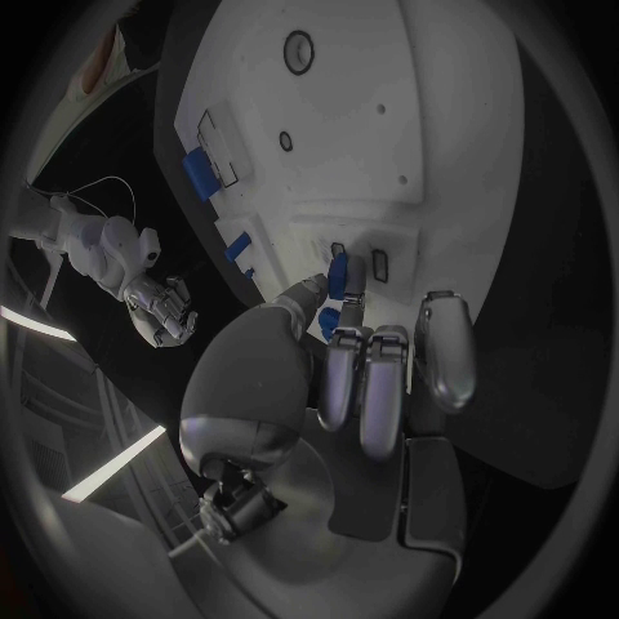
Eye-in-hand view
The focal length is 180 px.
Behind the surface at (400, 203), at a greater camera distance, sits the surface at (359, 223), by 2.3 centimetres.
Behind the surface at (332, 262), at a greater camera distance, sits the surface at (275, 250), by 8.6 centimetres.
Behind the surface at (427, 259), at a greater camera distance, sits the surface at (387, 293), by 3.4 centimetres.
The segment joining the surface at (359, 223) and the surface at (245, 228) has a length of 16.5 centimetres.
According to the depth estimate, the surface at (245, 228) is 21.6 centimetres from the camera.
